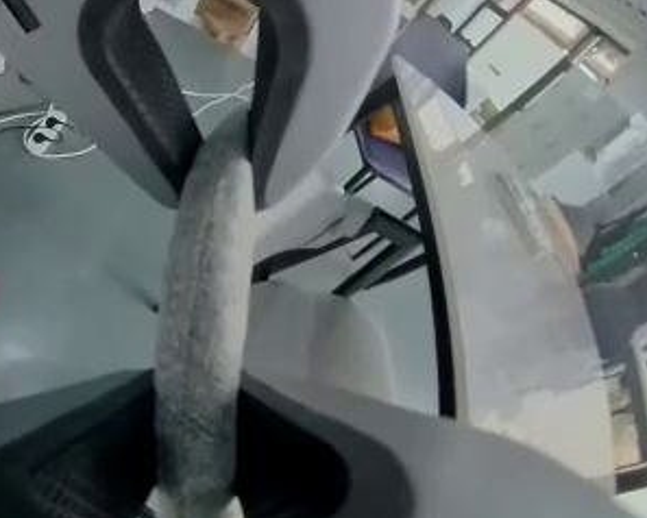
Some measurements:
[request] Is the spot at 406,368 nearer the camera than the spot at 504,273, or is it the reverse?
(a) the spot at 406,368 (b) the spot at 504,273
[reply] (b)
[request] What's the length of the vector from the spot at 406,368 to the spot at 504,273?
(a) 113 mm (b) 1190 mm (c) 247 mm (d) 542 mm
[reply] (b)
[request] The spot at 81,247 and the spot at 480,360: which is further from the camera?
(a) the spot at 480,360 (b) the spot at 81,247
[reply] (b)
[request] Looking at this photo, what's the depth of the spot at 260,157?
(a) 52 mm (b) 236 mm (c) 142 mm (d) 86 mm
[reply] (d)
[request] How far from the camera would you say the spot at 388,33 is?
(a) 69 mm (b) 117 mm
[reply] (a)
[request] Tell me if the spot at 297,114 is beyond 40 mm from the camera.
(a) No (b) Yes
[reply] (b)
